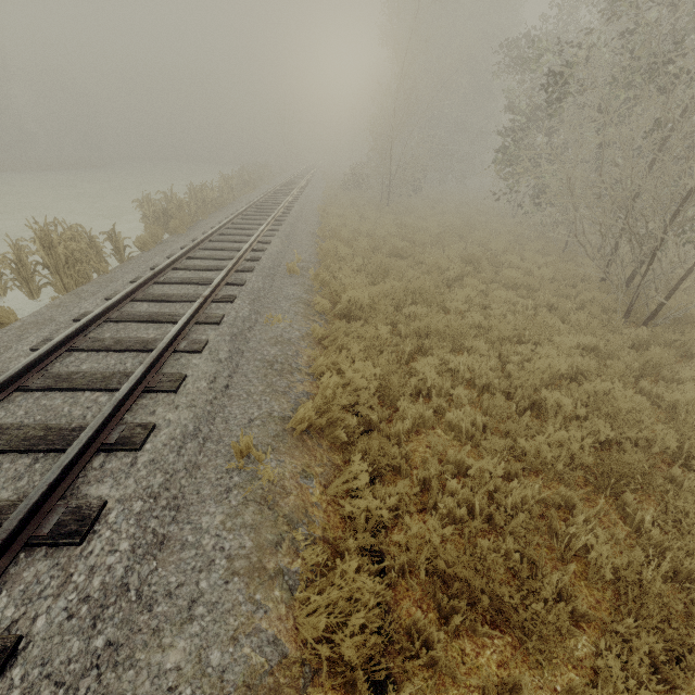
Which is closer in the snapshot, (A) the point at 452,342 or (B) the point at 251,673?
(B) the point at 251,673

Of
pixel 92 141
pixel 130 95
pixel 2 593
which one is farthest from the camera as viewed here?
pixel 130 95

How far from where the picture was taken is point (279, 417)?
14.6ft

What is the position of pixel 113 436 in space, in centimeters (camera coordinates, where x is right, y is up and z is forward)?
(-251, -95, 373)

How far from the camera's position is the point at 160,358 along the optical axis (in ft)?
16.4

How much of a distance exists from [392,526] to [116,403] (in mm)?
3376

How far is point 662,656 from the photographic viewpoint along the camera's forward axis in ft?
8.54

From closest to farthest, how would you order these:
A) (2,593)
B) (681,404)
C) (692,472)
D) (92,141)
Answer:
1. (2,593)
2. (692,472)
3. (681,404)
4. (92,141)

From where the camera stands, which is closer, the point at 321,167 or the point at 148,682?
the point at 148,682

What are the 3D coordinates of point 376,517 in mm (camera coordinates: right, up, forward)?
(284, -1676, 3428)

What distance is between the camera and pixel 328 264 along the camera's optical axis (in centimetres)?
1039

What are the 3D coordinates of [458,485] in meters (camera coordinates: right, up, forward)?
(1.26, -1.57, 3.95)

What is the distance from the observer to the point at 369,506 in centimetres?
367

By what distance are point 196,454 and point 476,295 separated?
789 cm

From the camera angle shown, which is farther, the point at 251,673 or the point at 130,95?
the point at 130,95

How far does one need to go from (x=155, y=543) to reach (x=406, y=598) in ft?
7.45

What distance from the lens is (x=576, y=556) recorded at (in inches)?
141

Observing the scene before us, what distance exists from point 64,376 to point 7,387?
0.56 metres

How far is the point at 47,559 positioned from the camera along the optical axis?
268 cm

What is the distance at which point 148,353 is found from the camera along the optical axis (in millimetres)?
5301

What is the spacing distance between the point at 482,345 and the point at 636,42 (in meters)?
8.44

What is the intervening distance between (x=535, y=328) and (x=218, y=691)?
7.37 m
